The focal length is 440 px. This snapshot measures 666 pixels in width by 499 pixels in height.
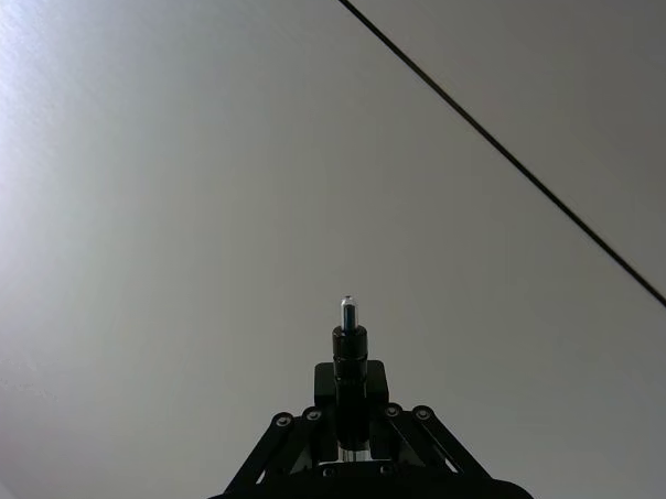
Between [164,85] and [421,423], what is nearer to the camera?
[421,423]

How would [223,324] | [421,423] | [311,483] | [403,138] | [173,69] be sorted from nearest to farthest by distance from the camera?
[311,483]
[421,423]
[403,138]
[173,69]
[223,324]

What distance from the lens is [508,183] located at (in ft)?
1.038

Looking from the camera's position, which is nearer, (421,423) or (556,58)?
(421,423)

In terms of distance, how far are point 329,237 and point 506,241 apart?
0.481 feet

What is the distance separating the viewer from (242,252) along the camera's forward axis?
42.4 cm

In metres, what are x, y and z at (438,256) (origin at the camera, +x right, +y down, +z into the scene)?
(0.086, 0.005, 0.354)

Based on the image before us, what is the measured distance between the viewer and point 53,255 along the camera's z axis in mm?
527

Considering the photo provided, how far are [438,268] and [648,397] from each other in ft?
0.609

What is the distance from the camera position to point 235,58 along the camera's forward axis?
0.361 metres

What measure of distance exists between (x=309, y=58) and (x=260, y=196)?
0.125m

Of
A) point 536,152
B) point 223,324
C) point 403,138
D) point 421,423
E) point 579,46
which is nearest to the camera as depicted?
point 421,423

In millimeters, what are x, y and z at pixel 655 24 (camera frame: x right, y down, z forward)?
(195, -136, 257)

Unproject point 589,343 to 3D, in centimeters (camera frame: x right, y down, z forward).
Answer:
(19.8, 7.2, 33.0)

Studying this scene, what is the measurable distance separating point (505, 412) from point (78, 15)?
53.1cm

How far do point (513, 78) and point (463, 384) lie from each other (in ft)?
0.829

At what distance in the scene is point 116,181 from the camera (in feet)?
1.490

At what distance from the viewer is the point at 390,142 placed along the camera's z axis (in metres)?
0.338

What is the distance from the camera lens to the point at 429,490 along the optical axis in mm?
99

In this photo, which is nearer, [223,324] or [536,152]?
[536,152]

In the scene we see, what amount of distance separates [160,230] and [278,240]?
0.139 meters

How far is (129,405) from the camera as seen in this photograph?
1.843 ft

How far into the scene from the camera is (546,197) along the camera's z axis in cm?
31.0
